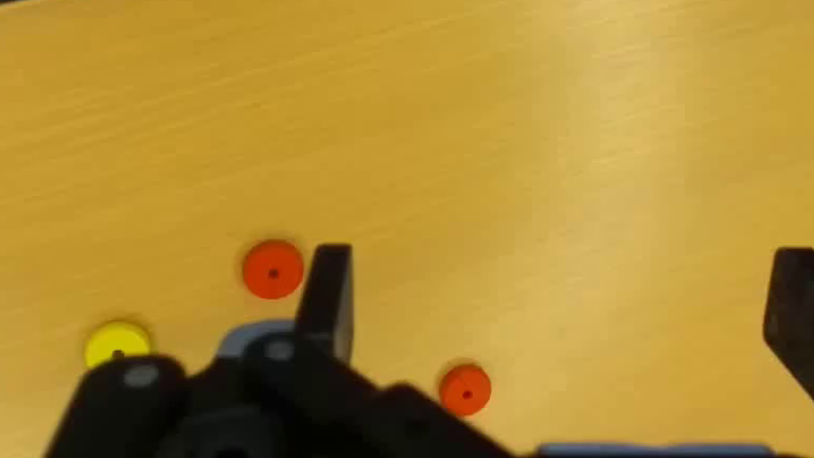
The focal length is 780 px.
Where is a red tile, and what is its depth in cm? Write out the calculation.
Position in the image: (273, 269)
Opposite edges: (272, 239), (272, 299)
Apparent size = 299 - 239 = 60 px
Physical size ≈ 3.9 cm
Distance from the camera = focal length * physical size / apparent size = 780 * 3.9 / 60 = 50.7 cm
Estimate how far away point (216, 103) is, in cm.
44.7
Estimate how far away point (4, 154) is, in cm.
42.6
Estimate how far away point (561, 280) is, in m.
0.546
